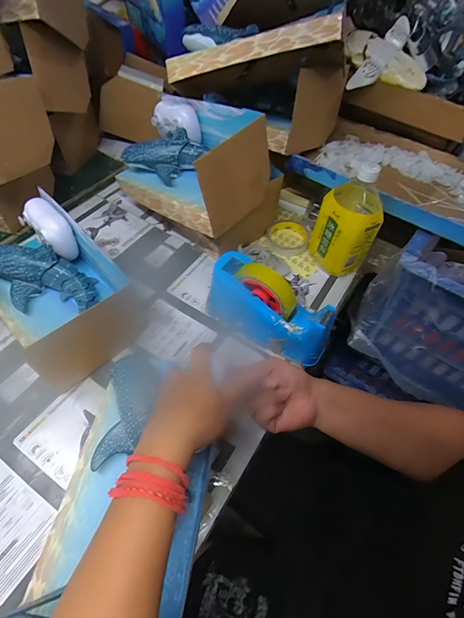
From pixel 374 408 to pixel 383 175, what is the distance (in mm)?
447

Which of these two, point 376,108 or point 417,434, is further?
point 376,108

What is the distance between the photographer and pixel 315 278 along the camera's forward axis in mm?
609

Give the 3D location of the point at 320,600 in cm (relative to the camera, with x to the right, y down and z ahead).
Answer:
(15.0, 49.6, 53.9)

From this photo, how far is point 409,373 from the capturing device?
69.1cm

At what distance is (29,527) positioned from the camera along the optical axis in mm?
366

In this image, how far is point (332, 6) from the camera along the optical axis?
45.6cm

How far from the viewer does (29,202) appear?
520mm

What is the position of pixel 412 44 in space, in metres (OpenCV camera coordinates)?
(0.326, -0.477, 0.572)

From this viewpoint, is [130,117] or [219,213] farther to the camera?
[130,117]

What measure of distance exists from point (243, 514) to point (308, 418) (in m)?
0.344

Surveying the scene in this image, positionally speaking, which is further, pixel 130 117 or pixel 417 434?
pixel 130 117

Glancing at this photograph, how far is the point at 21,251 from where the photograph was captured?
0.502 m

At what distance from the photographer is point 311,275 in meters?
0.614

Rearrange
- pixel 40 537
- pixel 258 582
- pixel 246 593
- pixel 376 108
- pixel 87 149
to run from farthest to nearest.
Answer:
pixel 87 149
pixel 376 108
pixel 258 582
pixel 246 593
pixel 40 537

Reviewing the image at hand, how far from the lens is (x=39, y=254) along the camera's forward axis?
1.670ft

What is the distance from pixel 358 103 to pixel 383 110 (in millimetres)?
51

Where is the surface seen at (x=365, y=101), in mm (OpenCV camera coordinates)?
(265, -413, 630)

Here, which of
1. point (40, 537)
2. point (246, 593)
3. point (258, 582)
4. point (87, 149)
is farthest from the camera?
point (87, 149)

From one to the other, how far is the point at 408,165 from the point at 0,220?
2.619 ft

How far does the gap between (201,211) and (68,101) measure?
405 mm

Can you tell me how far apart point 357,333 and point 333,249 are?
18.8 centimetres

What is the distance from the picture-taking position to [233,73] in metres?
0.591
